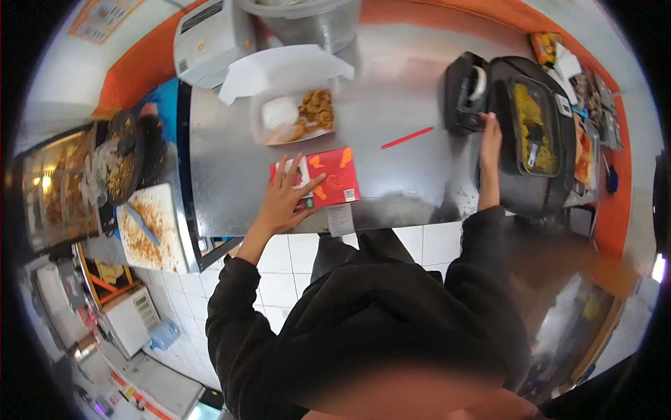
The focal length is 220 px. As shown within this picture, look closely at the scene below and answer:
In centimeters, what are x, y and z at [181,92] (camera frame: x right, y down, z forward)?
(-51.1, -36.0, 47.6)

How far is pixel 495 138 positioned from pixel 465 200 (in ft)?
0.71

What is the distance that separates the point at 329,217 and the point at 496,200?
1.228 ft

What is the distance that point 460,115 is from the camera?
0.41m

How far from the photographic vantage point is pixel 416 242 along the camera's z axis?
4.466ft

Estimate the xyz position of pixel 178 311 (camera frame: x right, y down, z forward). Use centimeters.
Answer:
(-178.0, 116.8, 162.9)

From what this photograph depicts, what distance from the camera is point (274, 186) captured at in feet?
1.42

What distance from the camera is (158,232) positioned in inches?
20.82

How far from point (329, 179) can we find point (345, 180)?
0.03m

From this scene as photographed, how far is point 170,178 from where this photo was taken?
0.52m

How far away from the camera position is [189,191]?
521 millimetres

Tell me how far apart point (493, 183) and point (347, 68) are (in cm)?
35.6

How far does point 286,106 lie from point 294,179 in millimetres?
167

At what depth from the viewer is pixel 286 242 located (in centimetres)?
140.4

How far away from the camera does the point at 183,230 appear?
0.54 meters

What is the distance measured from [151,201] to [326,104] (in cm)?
64.6

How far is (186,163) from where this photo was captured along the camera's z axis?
506mm

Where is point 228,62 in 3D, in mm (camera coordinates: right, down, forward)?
(-250, -313, 350)
